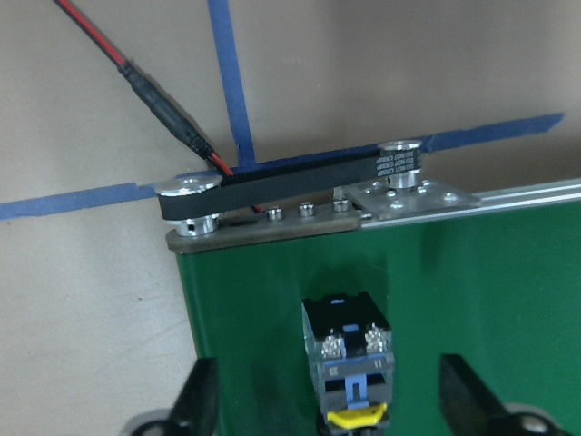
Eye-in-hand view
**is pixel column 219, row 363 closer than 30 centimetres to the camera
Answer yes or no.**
Yes

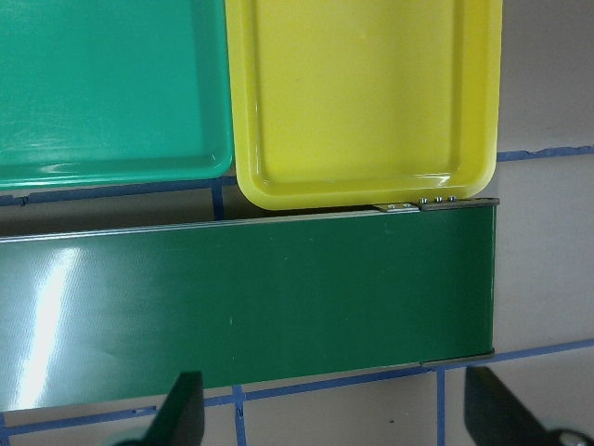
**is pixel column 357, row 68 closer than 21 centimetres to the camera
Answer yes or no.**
No

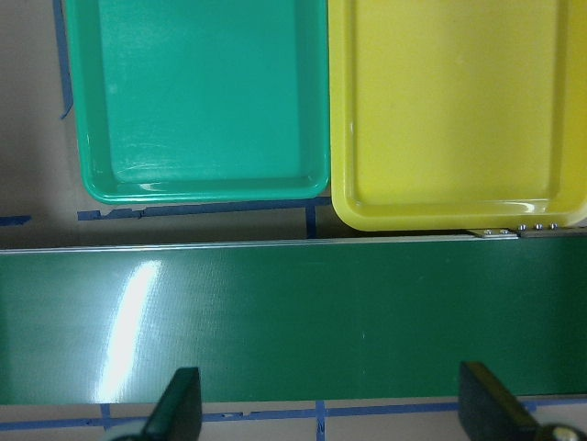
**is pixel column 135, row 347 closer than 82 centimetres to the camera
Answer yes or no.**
Yes

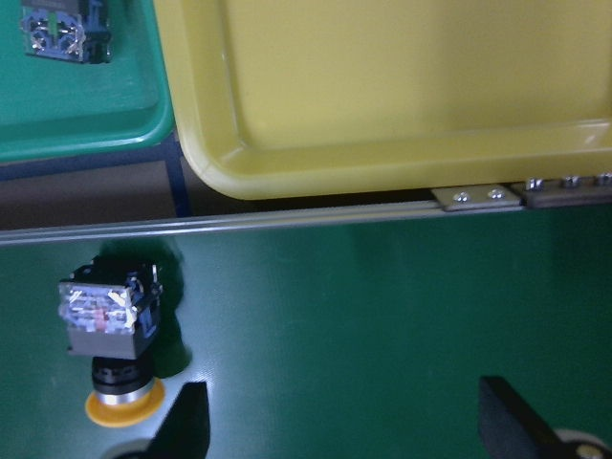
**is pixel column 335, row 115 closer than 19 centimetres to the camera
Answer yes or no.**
No

